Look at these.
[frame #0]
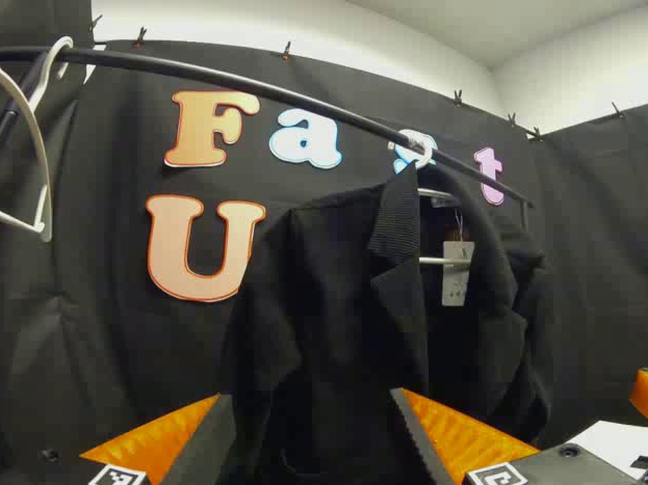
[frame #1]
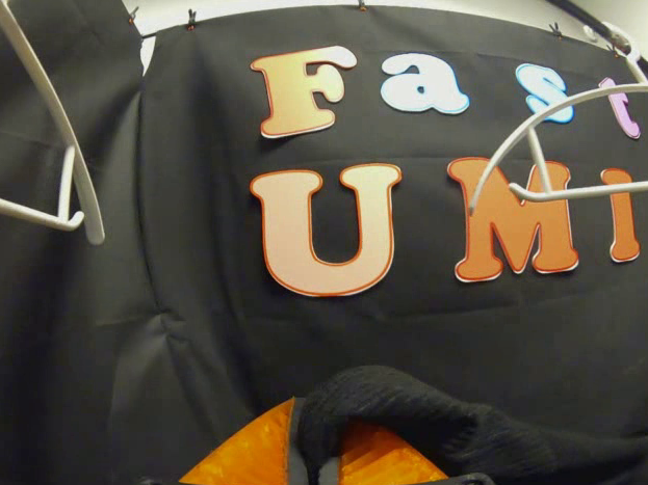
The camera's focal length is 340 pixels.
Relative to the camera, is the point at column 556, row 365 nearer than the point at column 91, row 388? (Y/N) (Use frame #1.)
N
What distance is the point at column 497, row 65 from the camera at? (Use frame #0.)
The camera is separated from the point at column 497, row 65 by 2096mm.
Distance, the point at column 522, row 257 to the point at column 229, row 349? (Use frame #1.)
The point at column 229, row 349 lies at a distance from the point at column 522, row 257 of about 718mm.
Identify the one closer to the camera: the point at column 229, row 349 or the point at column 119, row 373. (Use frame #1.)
Comparing how far the point at column 229, row 349 and the point at column 119, row 373 are from the camera, the nearer is the point at column 119, row 373.
